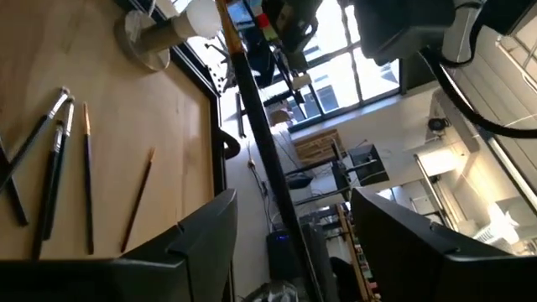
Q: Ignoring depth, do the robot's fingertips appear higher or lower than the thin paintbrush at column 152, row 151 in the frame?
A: lower
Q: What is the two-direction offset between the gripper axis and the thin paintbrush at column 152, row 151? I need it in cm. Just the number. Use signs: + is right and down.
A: -19.1, 8.5
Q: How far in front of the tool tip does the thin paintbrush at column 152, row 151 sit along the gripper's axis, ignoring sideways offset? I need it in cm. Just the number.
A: 27.7
